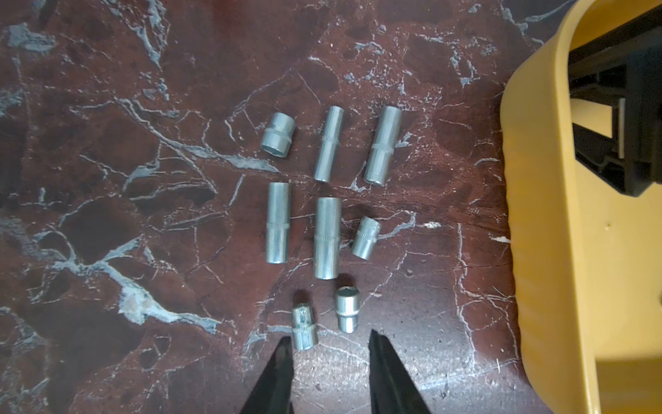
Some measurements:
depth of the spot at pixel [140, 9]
0.185 m
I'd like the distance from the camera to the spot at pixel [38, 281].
0.185 m
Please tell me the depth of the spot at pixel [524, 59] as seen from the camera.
0.191 m
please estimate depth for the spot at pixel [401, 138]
0.190 m
